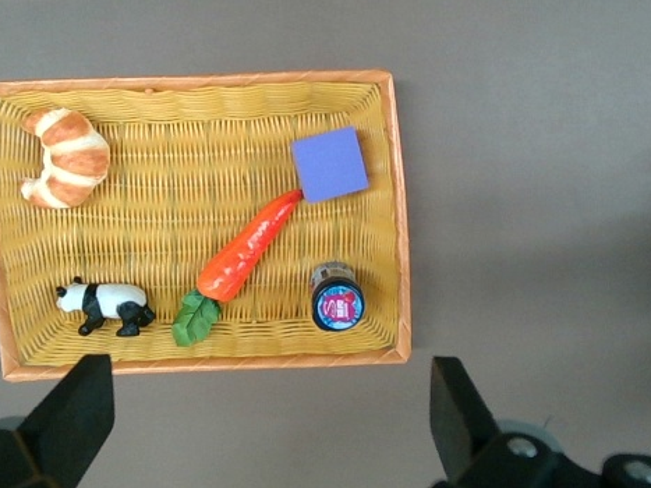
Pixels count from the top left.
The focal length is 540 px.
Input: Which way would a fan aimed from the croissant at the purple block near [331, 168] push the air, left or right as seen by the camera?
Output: Right
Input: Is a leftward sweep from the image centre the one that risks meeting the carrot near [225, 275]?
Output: Yes
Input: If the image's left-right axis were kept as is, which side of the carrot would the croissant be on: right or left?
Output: Left
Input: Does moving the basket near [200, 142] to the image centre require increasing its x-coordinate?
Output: Yes
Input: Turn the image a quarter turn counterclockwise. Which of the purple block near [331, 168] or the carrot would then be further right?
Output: The carrot
